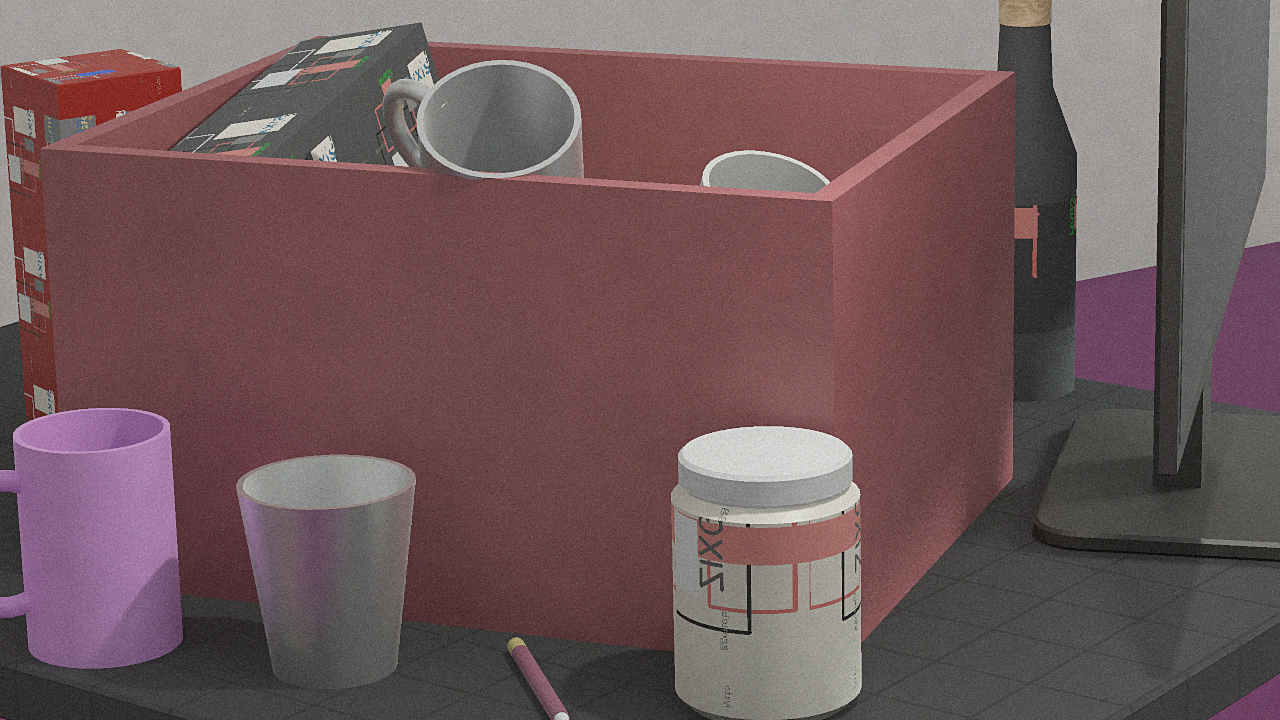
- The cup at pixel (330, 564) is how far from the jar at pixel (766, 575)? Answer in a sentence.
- As the crow flies, the jar at pixel (766, 575) to the cup at pixel (330, 564) is 0.20 m.
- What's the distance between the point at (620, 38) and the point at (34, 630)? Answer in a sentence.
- Going straight from the point at (620, 38) to the point at (34, 630) covers 3.68 m.
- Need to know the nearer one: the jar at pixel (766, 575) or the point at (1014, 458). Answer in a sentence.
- Comparing how far the jar at pixel (766, 575) and the point at (1014, 458) are from the camera, the nearer is the jar at pixel (766, 575).
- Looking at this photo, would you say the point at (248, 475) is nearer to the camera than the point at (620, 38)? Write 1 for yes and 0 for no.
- 1
